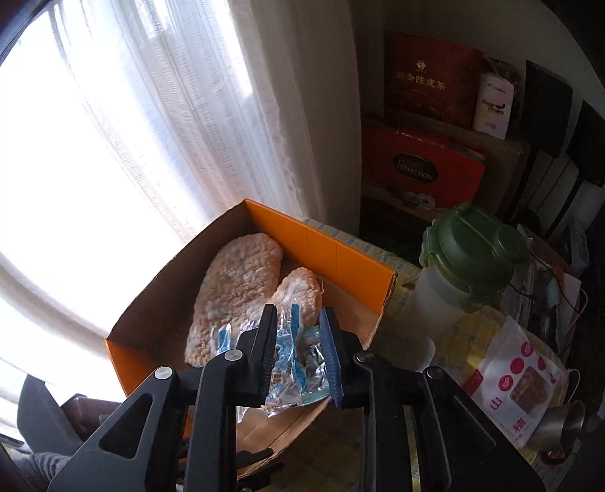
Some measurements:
> Which is closer: point (354,310), point (326,164)?
point (354,310)
> Could you estimate how far point (223,316) is from the camera? Use mm. A rough figure will do.
284
> What is the distance between the camera and point (336,270)? Use mm. A rough figure will do.
286
> What distance is there between point (207,179) and point (325,103)? Use mm. A rough figure will do.
237
> Of the two, point (207,179) and point (349,193), which is closest to the camera?
point (207,179)
> Does the gap between the lens and point (325,103) exceed 650mm? Reply YES or NO.
NO
